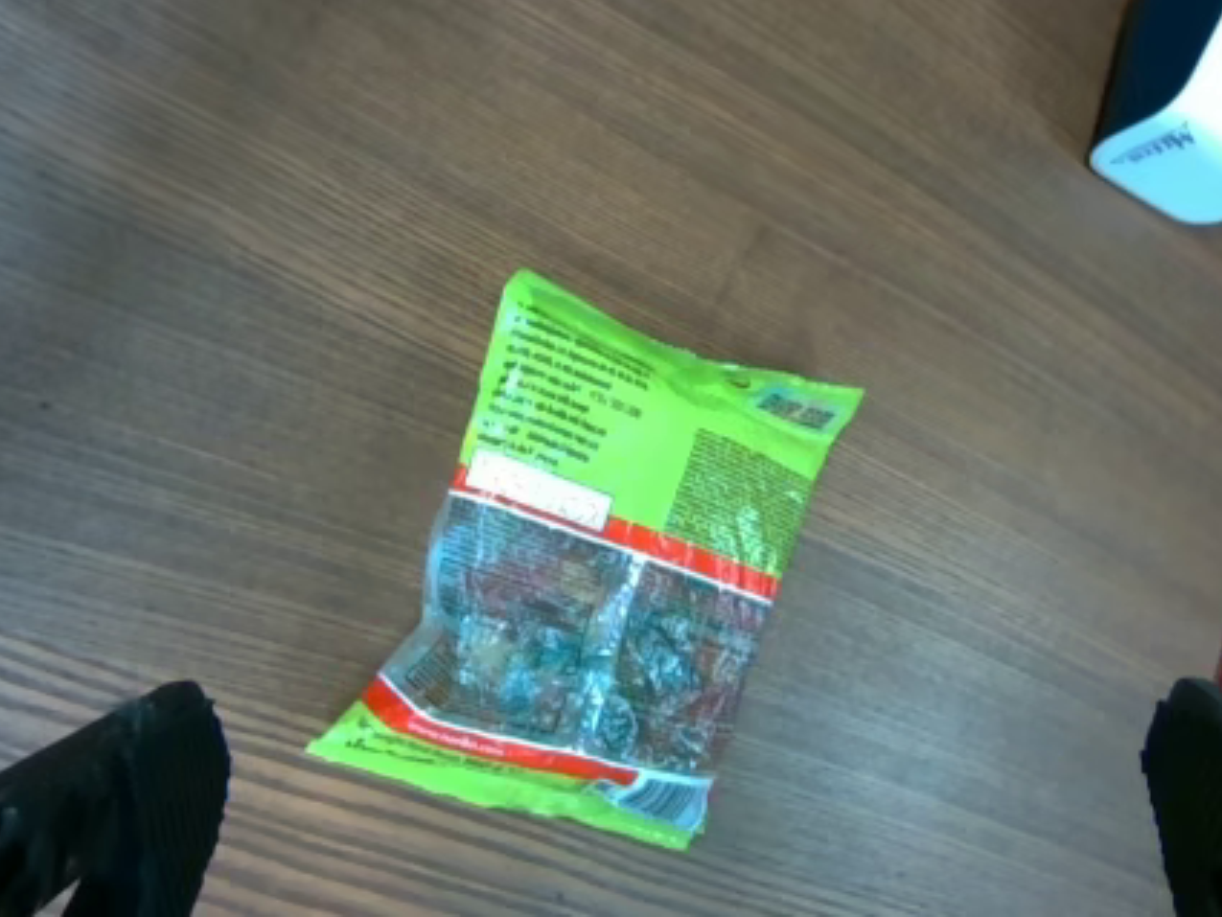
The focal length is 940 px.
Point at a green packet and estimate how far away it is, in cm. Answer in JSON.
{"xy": [547, 705], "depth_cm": 29.0}
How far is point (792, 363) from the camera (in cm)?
36.3
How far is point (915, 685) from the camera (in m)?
0.389
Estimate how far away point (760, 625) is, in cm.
33.7
